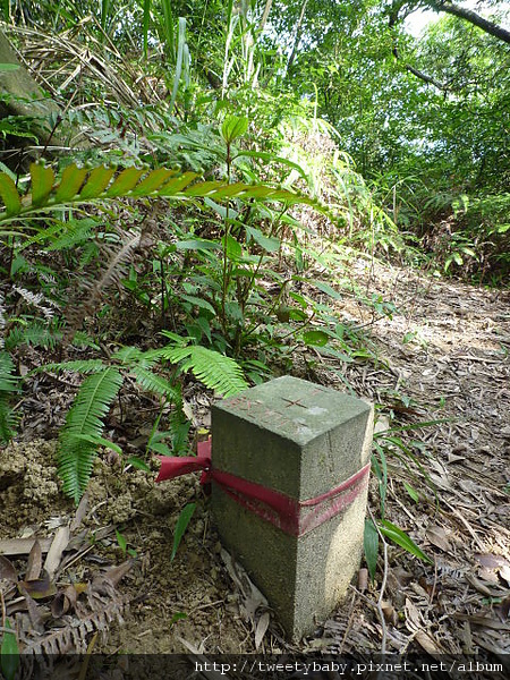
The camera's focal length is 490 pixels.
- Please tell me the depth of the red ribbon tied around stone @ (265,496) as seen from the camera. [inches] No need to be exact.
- 20 in.
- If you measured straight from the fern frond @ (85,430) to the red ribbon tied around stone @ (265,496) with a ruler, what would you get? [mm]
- 214 mm.
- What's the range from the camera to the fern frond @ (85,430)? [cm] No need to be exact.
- 54 cm.
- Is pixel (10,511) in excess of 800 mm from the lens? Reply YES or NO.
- NO.
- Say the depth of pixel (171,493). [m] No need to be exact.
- 0.62 m.
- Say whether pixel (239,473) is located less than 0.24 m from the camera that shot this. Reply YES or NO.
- NO.
